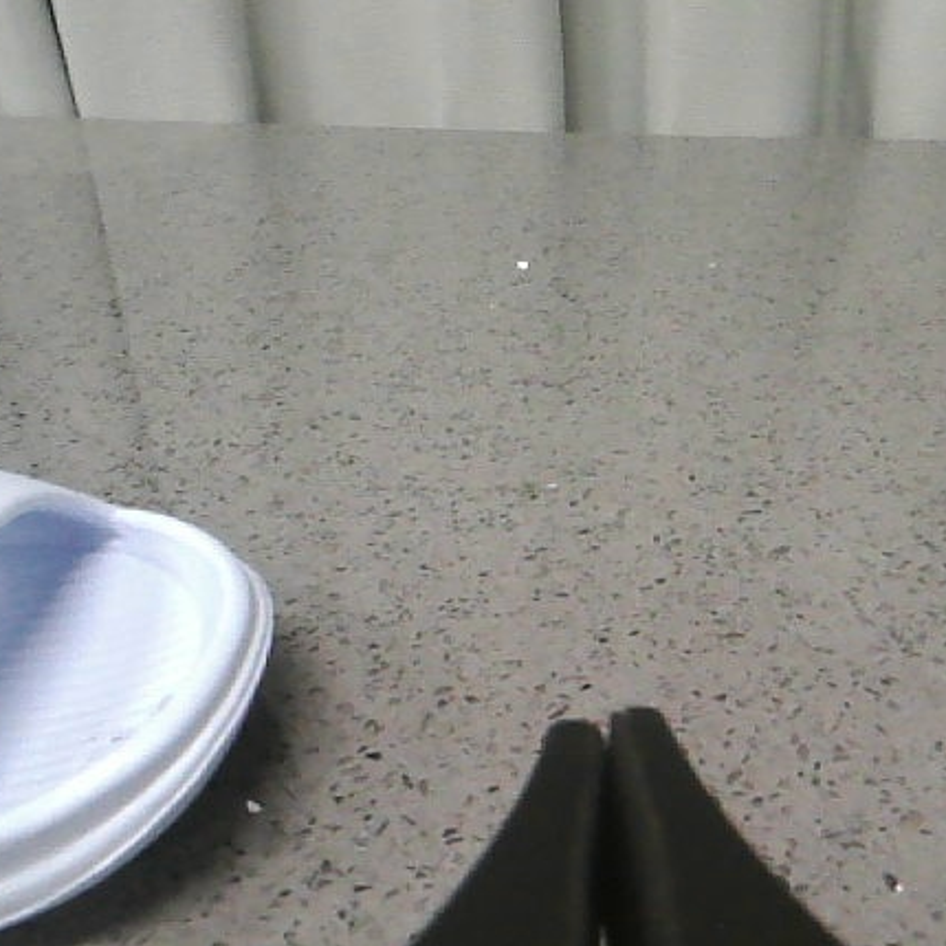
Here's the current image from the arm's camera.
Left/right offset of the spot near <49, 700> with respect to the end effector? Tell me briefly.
My estimate is 3.7 in to the left.
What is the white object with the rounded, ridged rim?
It looks like a plate or shallow tray, only partly in view.
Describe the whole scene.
A speckled grey surface fills most of the view, with pale, curtain-like folds along the back. Part of a white plate or tray shows at the left edge, and two dark gripper fingers reach in from the bottom. The rest of the surface is mostly clear apart from a few tiny white specks.
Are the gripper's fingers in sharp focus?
No, they are blurry.
